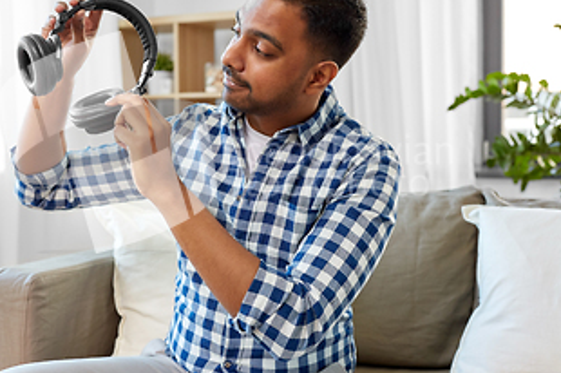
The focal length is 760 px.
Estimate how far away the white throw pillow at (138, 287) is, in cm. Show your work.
Edges: (114, 203), (142, 352)
Actual size ≈ 31.5 cm
Size in the image = √((142 - 114)² + (352 - 203)²) = 152 px
Depth = focal length · actual size / size in the image = 760 · 31.5 / 152 = 157.5 cm
